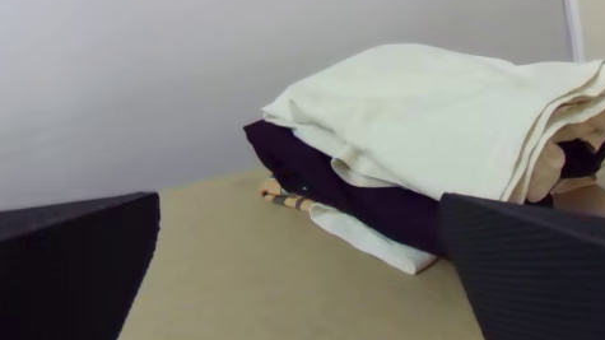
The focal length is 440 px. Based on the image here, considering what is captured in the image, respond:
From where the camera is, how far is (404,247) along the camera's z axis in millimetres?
320

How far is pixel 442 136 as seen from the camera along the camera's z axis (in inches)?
10.78

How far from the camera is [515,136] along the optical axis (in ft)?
0.73

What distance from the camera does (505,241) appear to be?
7.8cm

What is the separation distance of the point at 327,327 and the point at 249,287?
0.09 meters

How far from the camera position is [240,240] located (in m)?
0.41

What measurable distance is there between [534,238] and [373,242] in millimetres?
280

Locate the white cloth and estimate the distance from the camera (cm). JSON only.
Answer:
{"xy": [447, 112], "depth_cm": 28.6}

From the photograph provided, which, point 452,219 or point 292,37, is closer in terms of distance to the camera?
point 452,219

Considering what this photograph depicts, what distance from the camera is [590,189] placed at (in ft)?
1.07

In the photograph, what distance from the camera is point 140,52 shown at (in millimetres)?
592

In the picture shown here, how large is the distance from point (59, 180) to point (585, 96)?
28.37 inches

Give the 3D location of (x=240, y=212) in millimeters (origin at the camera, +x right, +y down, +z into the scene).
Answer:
(-67, 46, 469)

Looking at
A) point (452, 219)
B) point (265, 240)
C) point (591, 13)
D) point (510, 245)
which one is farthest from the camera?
point (591, 13)

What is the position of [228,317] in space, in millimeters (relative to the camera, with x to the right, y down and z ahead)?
(-54, 111, 310)

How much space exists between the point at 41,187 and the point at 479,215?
74.3 cm

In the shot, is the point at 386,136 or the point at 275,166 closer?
the point at 386,136

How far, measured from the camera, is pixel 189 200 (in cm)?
52.7
